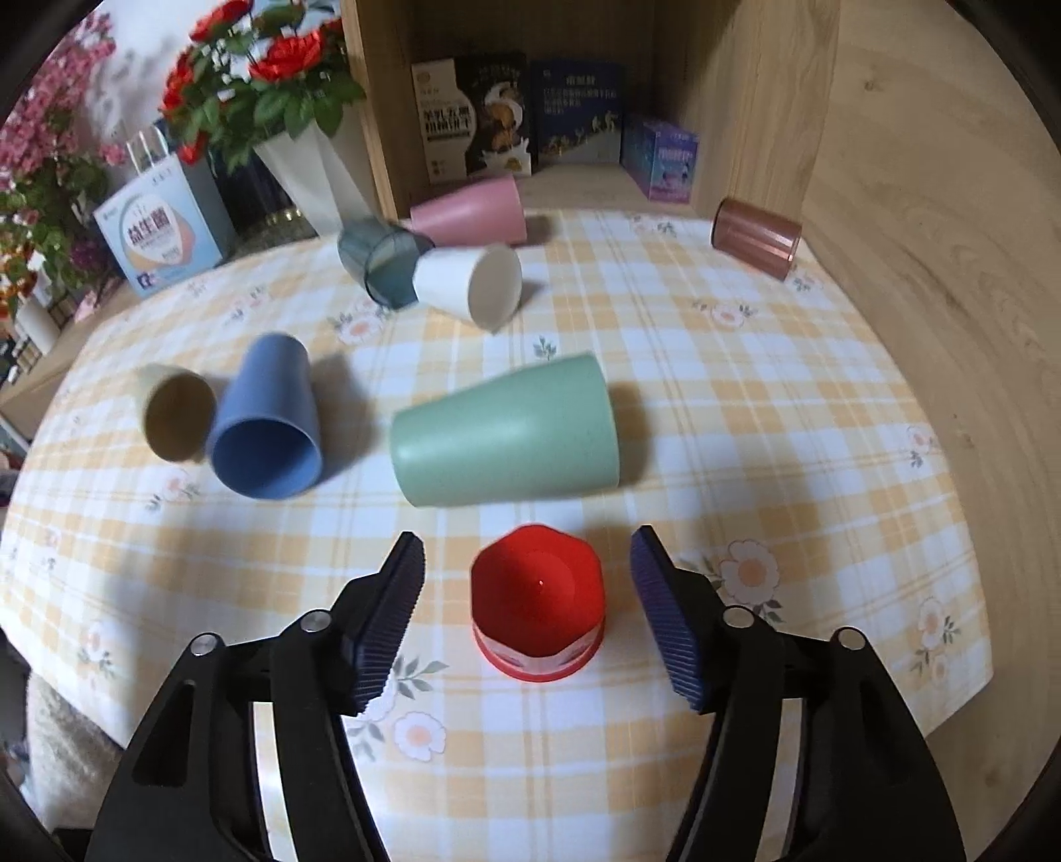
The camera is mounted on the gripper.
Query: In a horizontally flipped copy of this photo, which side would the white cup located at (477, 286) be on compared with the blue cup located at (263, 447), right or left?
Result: left
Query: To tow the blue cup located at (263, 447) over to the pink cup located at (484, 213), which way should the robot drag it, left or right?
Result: right
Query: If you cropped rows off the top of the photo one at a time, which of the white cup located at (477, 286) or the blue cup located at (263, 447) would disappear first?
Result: the white cup
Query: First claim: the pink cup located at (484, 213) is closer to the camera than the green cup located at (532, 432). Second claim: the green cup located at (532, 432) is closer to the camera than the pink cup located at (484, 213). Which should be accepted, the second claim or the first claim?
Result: the second claim
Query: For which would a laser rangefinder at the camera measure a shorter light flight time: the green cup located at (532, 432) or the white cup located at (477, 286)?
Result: the green cup
